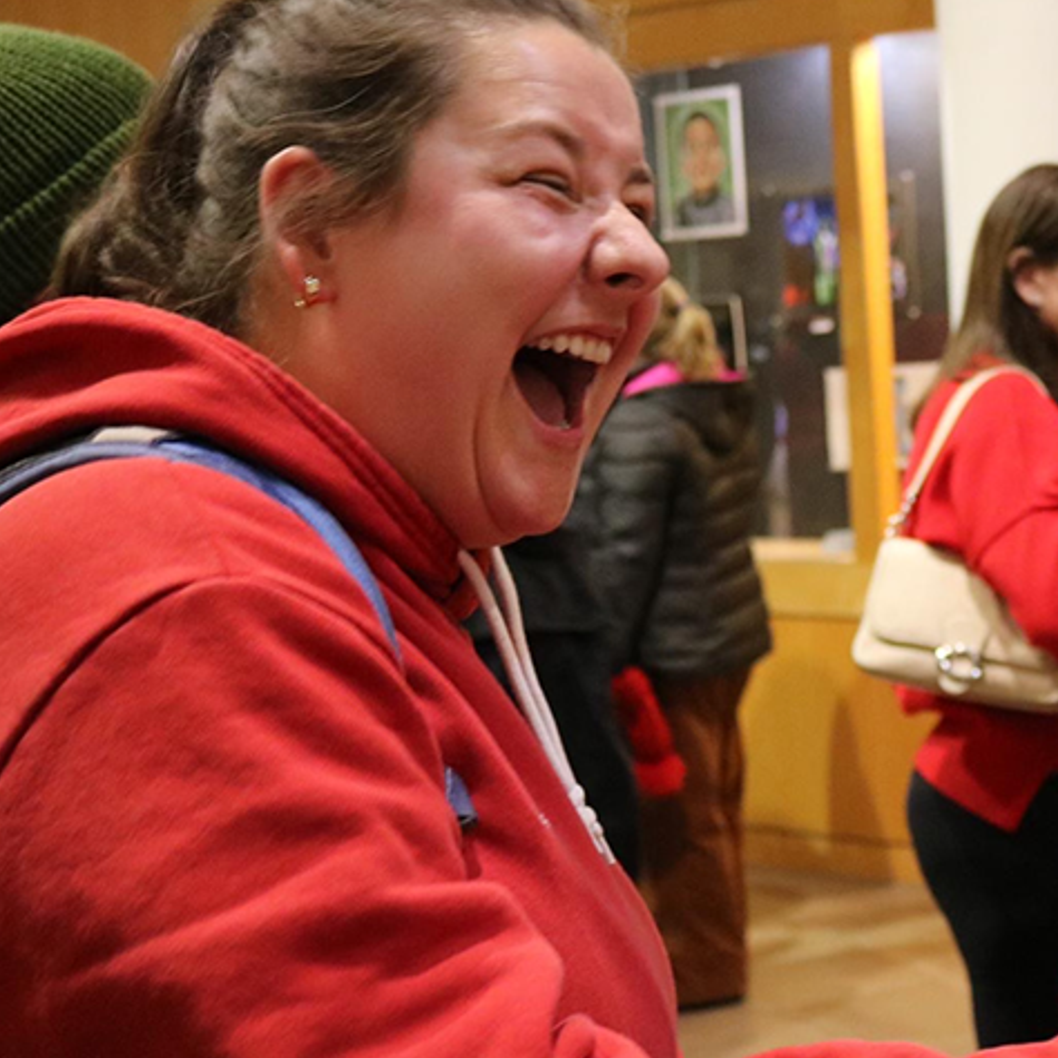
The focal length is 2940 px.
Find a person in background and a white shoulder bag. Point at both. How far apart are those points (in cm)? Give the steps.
Person in background: pixel (1050, 579), depth ≈ 334.4 cm
White shoulder bag: pixel (949, 614), depth ≈ 343.3 cm
Offset in the image plane ≈ 12.3 cm
Depth offset = 343.3 − 334.4 = 8.9 cm
Distance = √(offset in the image plane² + depth offset²) = √(12.3² + 8.9²) = 15.2 cm
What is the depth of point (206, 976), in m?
1.84
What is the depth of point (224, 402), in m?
2.00
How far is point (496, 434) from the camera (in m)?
2.14
